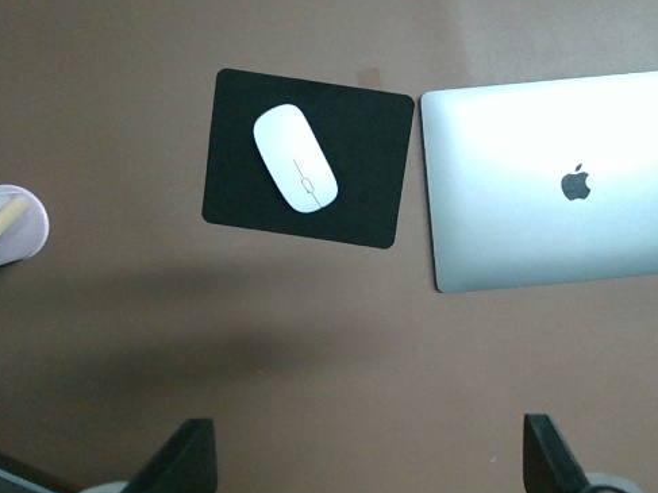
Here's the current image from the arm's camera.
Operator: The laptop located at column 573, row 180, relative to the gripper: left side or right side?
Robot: Right
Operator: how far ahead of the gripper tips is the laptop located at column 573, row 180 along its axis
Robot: 389 millimetres
